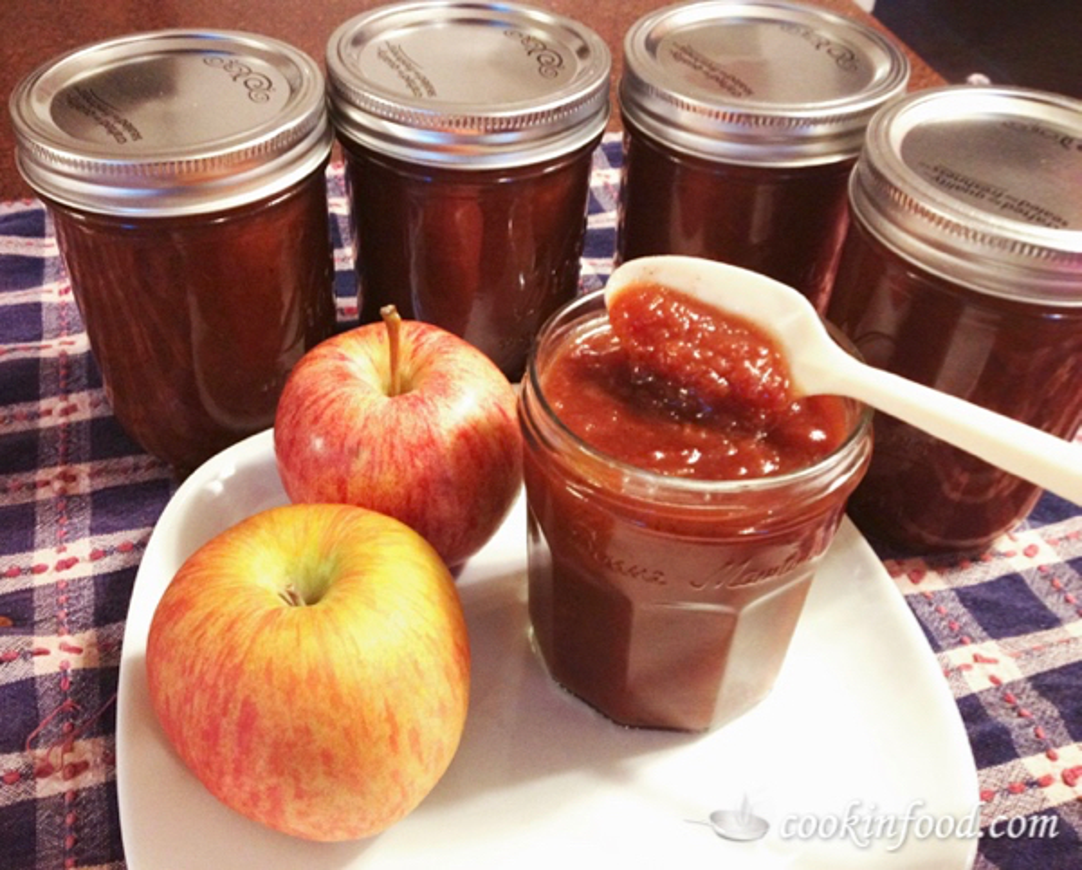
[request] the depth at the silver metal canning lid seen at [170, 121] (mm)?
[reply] 437 mm.
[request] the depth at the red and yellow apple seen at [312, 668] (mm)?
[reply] 342 mm.
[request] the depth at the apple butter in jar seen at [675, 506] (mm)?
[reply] 348 mm.
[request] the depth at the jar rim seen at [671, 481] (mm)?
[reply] 345 mm.
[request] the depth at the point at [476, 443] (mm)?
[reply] 407 mm.
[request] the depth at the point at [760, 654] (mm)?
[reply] 391 mm.
